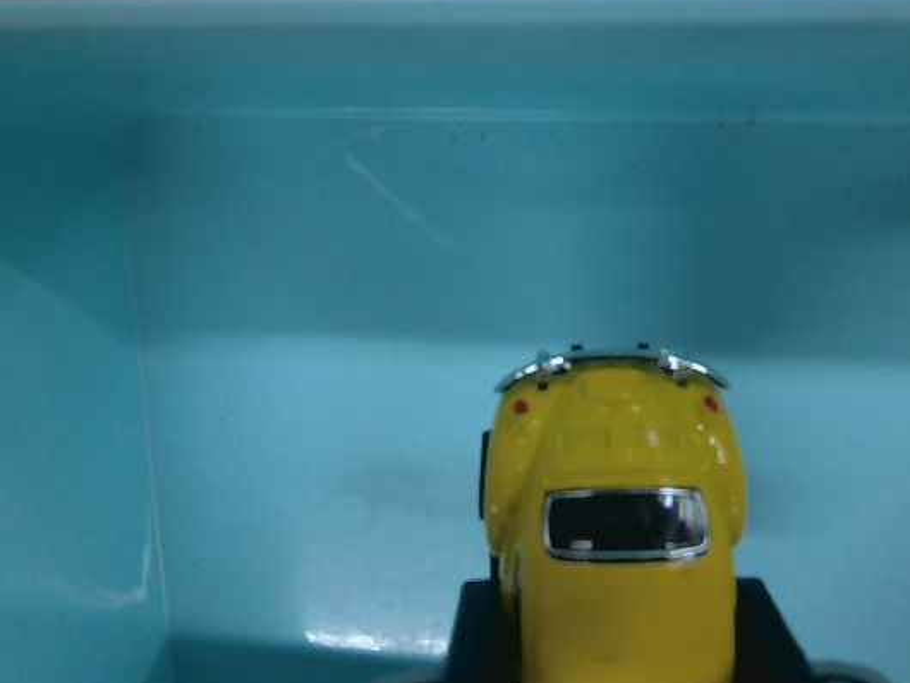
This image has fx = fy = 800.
Which one are the fingertips closer to: the car or the blue bin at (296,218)? Answer: The car.
